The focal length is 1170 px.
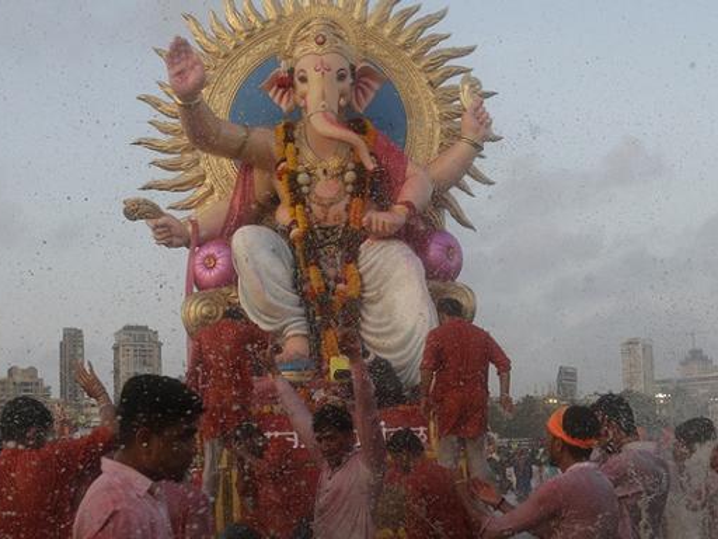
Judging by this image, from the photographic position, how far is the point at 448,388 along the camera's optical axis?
7152mm

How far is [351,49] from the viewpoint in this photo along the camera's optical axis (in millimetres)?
9211

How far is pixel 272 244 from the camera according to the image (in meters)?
8.39

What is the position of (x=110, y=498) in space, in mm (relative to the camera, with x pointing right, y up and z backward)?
(-594, -547, -2802)

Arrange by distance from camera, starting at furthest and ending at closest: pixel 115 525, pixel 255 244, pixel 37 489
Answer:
pixel 255 244 → pixel 37 489 → pixel 115 525

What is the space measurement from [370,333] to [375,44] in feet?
8.89

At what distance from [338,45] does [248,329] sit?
116 inches

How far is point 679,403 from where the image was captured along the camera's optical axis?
16089 mm

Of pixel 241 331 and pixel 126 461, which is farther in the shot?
pixel 241 331

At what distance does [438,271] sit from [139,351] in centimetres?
279

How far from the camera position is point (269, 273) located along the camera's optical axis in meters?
8.20

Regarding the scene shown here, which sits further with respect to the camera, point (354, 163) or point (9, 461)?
point (354, 163)

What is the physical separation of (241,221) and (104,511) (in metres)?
6.46

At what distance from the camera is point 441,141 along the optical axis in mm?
9702

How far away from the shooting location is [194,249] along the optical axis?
8.76 m

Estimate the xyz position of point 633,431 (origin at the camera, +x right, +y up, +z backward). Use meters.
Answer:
(1.35, -0.80, -5.79)

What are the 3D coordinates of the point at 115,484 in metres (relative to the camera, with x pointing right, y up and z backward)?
(-0.59, -0.52, -2.85)

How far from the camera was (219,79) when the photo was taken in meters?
9.63

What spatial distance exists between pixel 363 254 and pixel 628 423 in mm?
3085

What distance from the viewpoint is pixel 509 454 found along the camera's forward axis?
19247 millimetres

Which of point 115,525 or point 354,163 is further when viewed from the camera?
point 354,163

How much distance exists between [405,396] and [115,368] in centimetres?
340

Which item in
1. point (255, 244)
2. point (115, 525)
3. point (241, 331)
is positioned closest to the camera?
point (115, 525)
